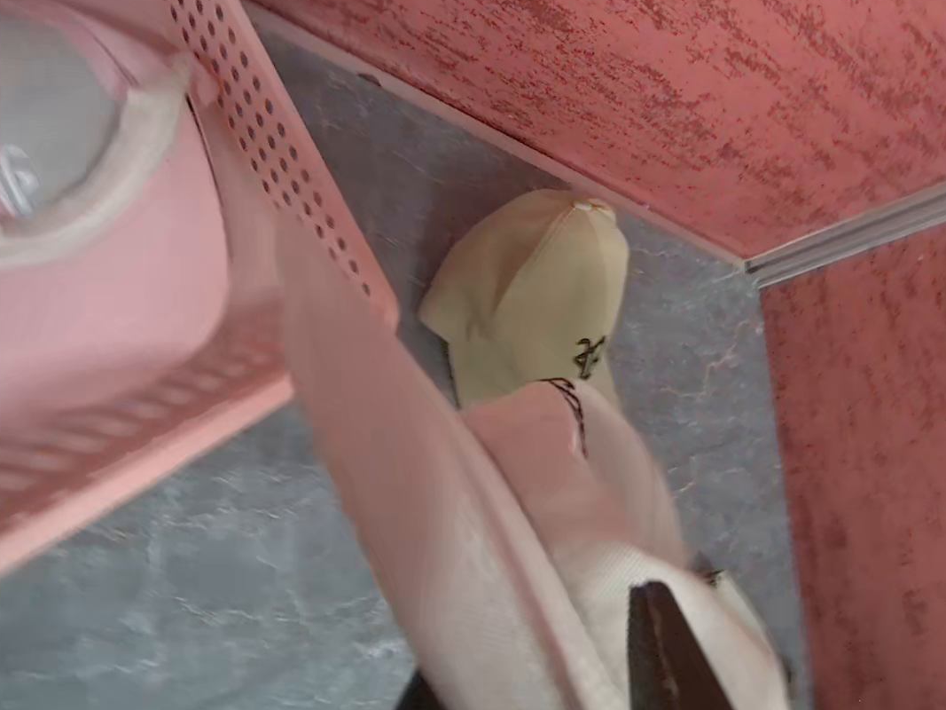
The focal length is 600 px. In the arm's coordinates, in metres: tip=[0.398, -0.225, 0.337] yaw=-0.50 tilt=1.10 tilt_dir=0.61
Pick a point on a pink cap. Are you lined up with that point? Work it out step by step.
Pink cap: pixel (20, 298)
Where the gripper would land, going straight down: (155, 597)
Offset right in the image ~ -0.095 m
Offset up in the image ~ 0.127 m
Image right, in the arm's axes = (cos(yaw), sin(yaw)) = (cos(-0.50), sin(-0.50)) = (0.878, -0.479)
Image up, in the arm's axes = (-sin(yaw), cos(yaw)) = (0.479, 0.878)
Move = offset right * image right + offset up * image up = -0.095 * (0.878, -0.479) + 0.127 * (0.479, 0.878) = (-0.023, 0.157) m
New position = tip + move = (0.398, -0.225) + (-0.023, 0.157) = (0.375, -0.068) m
Length of the move = sqrt((-0.023)**2 + 0.157**2) = 0.159 m
Lined up (within 0.02 m)? 0.159 >= 0.02, so no
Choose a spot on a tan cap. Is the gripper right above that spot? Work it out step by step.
Tan cap: pixel (527, 290)
Where the gripper would land, going straight down: (155, 597)
Offset right in the image ~ 0.176 m
Offset up in the image ~ 0.189 m
Image right, in the arm's axes = (cos(yaw), sin(yaw)) = (cos(-0.50), sin(-0.50)) = (0.878, -0.479)
Image up, in the arm's axes = (-sin(yaw), cos(yaw)) = (0.479, 0.878)
Move = offset right * image right + offset up * image up = 0.176 * (0.878, -0.479) + 0.189 * (0.479, 0.878) = (0.245, 0.082) m
New position = tip + move = (0.398, -0.225) + (0.245, 0.082) = (0.643, -0.143) m
Length of the move = sqrt(0.245**2 + 0.082**2) = 0.258 m
Lined up (within 0.02 m)? 0.258 >= 0.02, so no
